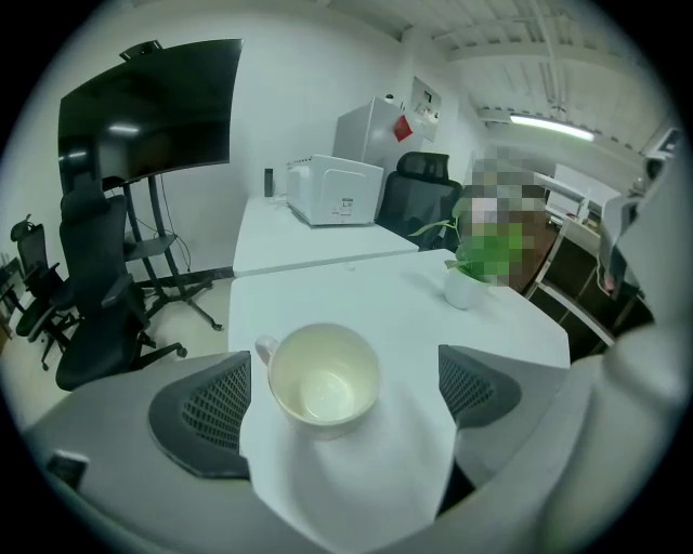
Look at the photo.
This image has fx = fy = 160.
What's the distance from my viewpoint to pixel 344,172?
~20 in.

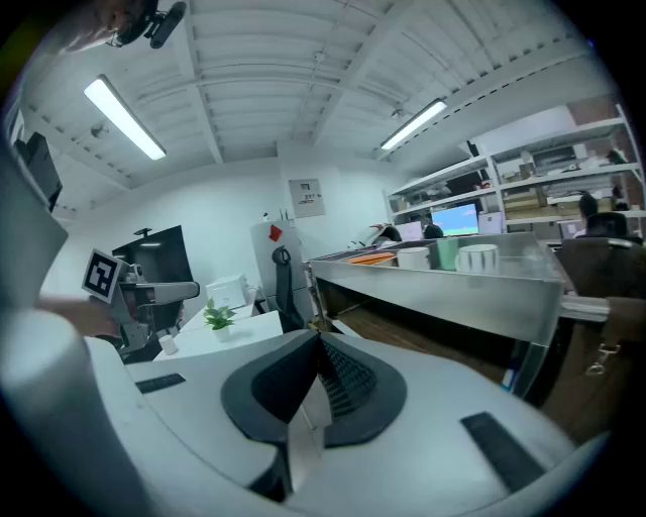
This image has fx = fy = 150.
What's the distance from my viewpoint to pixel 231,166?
~77 in.

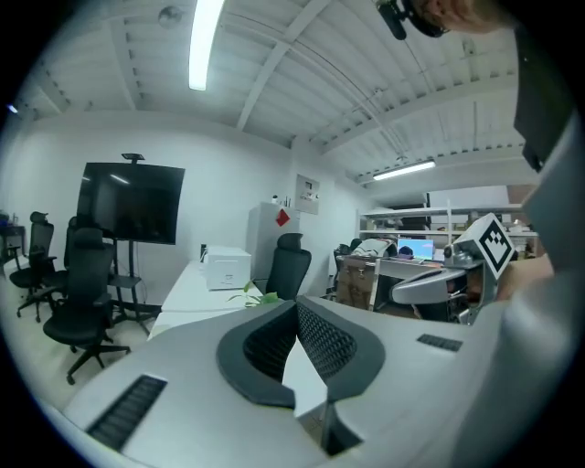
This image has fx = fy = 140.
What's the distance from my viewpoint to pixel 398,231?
~94 in.

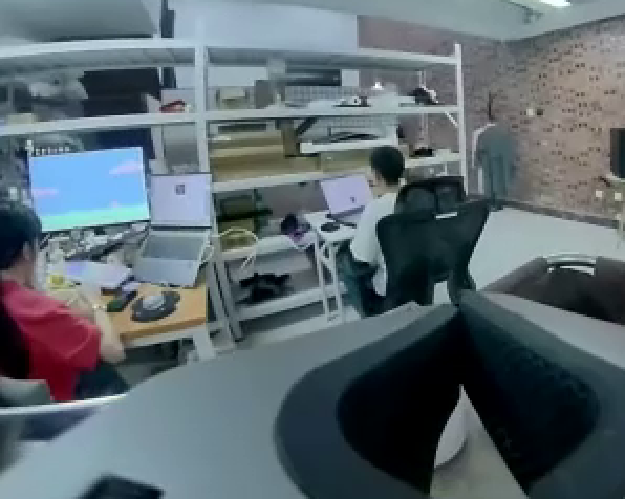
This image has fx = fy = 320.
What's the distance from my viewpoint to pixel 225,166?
~78 in.

